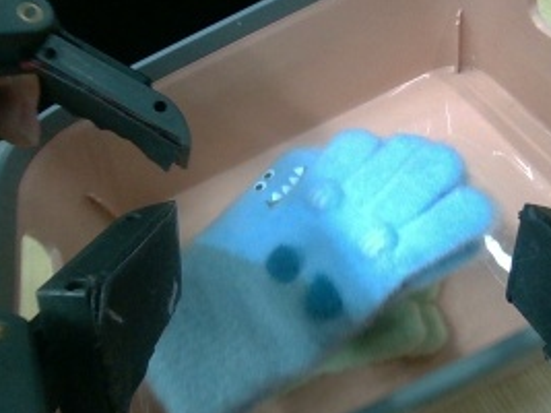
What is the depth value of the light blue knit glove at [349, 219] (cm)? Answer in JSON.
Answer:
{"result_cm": 15.7}
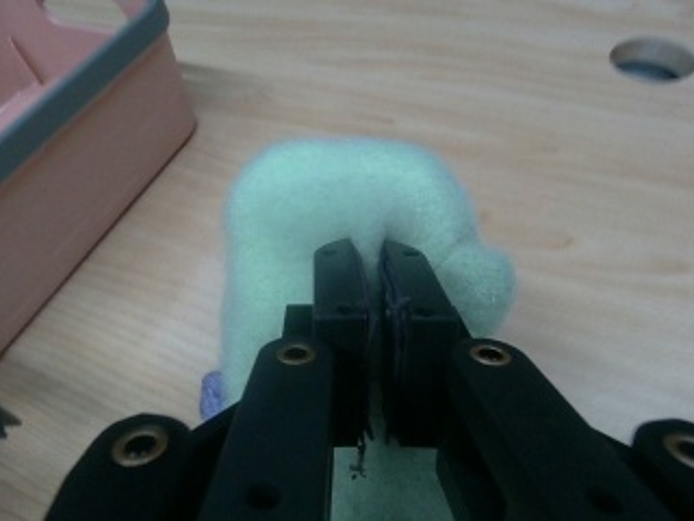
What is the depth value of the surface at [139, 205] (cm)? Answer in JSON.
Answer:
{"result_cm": 28.0}
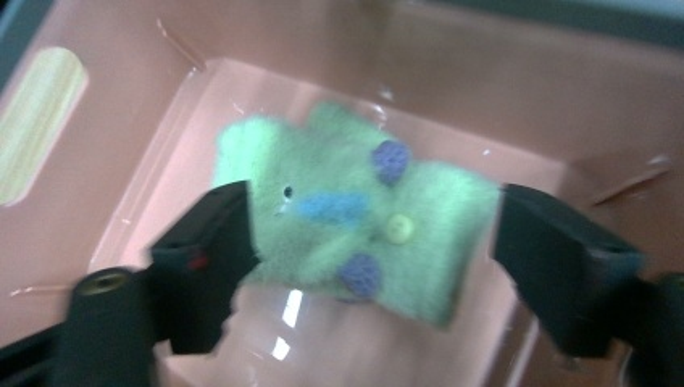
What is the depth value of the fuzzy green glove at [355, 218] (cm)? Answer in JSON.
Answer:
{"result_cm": 11.2}
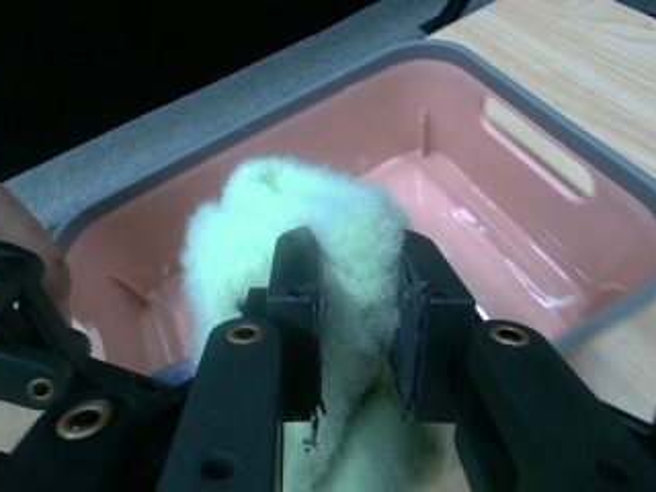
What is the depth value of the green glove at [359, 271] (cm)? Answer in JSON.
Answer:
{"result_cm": 9.3}
